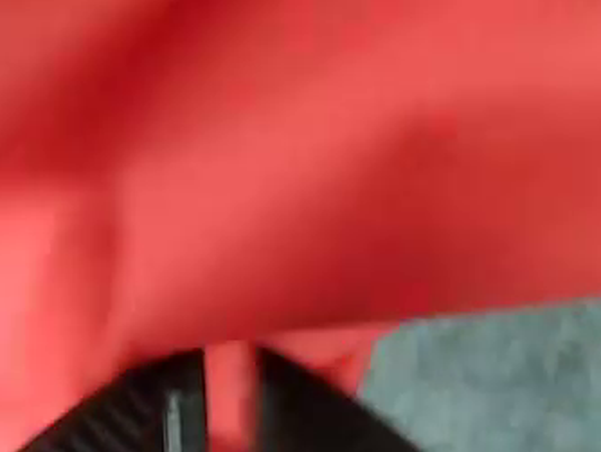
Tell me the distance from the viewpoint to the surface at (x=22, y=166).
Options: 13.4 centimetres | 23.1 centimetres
13.4 centimetres

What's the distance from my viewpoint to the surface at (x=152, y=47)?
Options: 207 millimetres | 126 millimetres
126 millimetres

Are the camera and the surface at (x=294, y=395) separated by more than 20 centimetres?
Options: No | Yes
No

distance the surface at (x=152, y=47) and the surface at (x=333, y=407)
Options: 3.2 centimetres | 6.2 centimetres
6.2 centimetres

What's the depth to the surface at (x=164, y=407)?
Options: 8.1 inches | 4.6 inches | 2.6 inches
4.6 inches

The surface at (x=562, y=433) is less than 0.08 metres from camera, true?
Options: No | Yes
No

